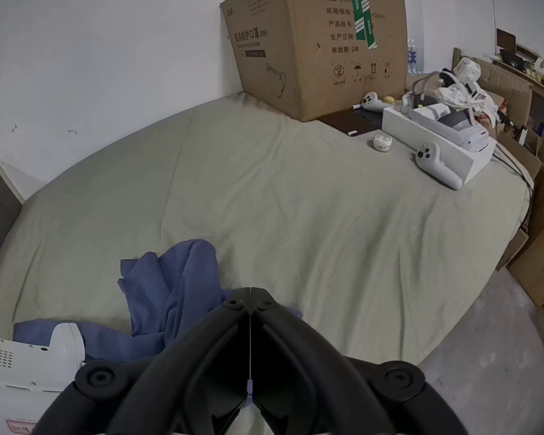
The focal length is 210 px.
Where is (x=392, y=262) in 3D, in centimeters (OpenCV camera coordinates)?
(16.8, 6.4, 26.8)

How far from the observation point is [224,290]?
0.267m

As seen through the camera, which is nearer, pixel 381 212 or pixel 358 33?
pixel 381 212

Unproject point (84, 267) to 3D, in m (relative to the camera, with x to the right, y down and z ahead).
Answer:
(-0.377, 0.111, 0.319)

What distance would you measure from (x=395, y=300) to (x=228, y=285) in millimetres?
221

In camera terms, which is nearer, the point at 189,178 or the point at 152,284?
the point at 152,284

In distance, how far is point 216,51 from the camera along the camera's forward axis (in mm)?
816

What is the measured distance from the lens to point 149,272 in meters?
0.284

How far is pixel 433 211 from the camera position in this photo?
0.312m

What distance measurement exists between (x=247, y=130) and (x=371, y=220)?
1.482ft

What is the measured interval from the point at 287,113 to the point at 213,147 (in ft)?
0.940

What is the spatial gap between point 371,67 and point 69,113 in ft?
4.339

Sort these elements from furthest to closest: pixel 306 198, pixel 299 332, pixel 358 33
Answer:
pixel 358 33
pixel 306 198
pixel 299 332

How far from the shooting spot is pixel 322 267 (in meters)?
0.282

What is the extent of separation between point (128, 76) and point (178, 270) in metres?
0.984

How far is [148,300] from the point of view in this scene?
10.02 inches

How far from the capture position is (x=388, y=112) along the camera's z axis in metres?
0.470

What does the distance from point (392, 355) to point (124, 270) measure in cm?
40.2

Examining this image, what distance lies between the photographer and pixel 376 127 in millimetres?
532

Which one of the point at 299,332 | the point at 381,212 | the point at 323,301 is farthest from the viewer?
the point at 381,212

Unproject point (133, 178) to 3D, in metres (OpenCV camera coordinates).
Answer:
(-0.397, -0.109, 0.524)

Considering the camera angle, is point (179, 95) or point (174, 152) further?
point (179, 95)

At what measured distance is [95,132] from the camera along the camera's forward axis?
2.512ft
